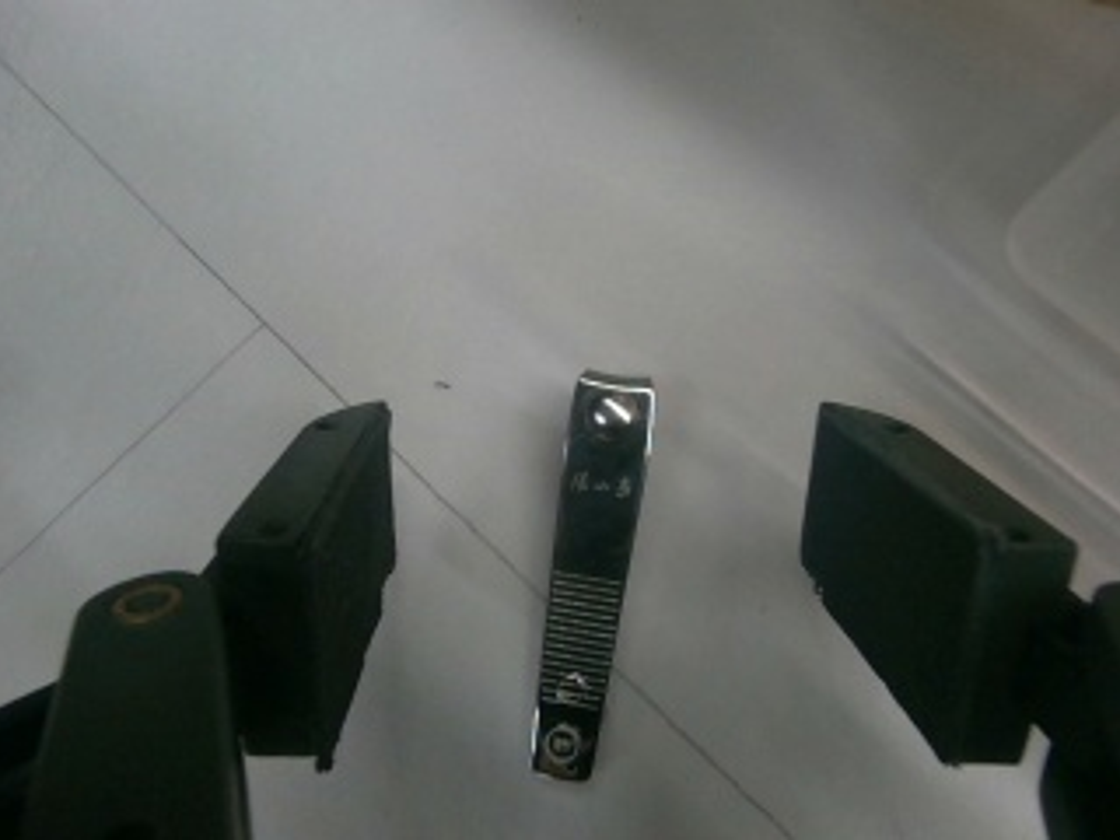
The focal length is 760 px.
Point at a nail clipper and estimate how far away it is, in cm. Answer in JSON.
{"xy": [589, 568], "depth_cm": 10.8}
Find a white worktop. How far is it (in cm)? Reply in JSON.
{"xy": [54, 316], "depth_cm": 13.1}
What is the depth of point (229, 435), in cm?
12.5
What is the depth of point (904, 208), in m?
0.129
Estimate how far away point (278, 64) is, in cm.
14.2
